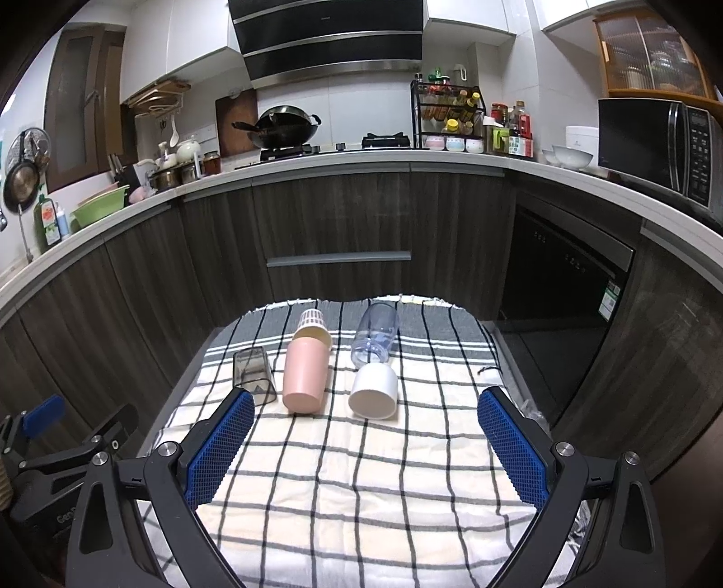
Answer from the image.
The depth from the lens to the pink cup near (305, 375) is 15.6 inches.
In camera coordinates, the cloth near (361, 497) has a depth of 11.1 inches.
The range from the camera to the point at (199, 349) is 45.7 inches.
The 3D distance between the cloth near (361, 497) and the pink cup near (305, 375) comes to 7.6 inches.
